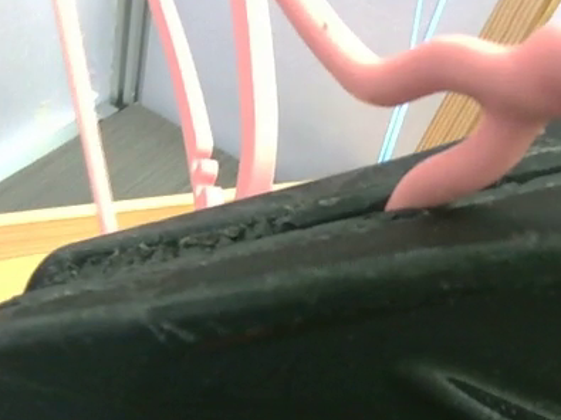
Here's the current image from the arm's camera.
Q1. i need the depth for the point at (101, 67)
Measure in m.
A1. ~0.664 m.

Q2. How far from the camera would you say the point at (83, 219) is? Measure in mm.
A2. ~537 mm.

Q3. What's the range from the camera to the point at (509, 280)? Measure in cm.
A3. ~5.7 cm.

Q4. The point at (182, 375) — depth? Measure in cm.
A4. ~6.7 cm.

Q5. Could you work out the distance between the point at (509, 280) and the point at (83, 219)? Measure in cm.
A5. ~51.2 cm.

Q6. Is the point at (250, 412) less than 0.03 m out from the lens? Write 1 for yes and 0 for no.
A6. 0

